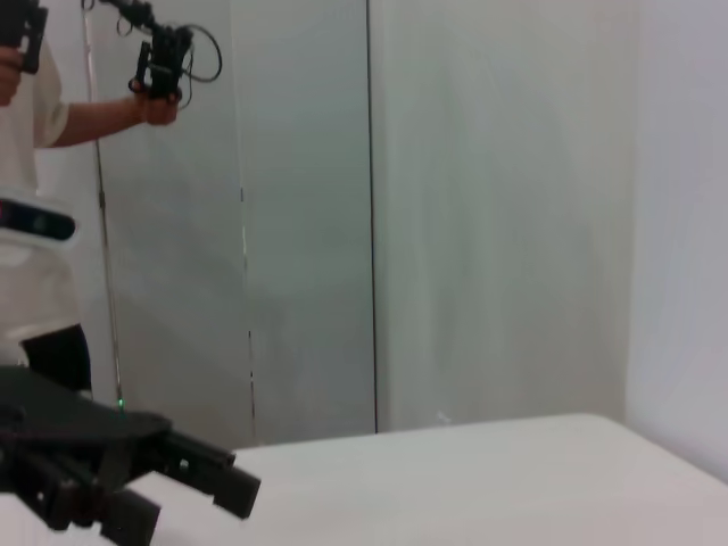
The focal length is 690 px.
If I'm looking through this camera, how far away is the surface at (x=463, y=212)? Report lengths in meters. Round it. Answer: roughly 1.46 meters
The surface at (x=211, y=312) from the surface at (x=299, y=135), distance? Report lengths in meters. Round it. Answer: roughly 0.57 meters
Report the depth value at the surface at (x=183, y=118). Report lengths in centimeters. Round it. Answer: roughly 192 centimeters
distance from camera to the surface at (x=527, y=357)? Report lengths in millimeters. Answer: roughly 1249 millimeters
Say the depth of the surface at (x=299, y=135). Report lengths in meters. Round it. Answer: roughly 1.99 meters
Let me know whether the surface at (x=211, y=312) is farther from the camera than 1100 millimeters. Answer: yes
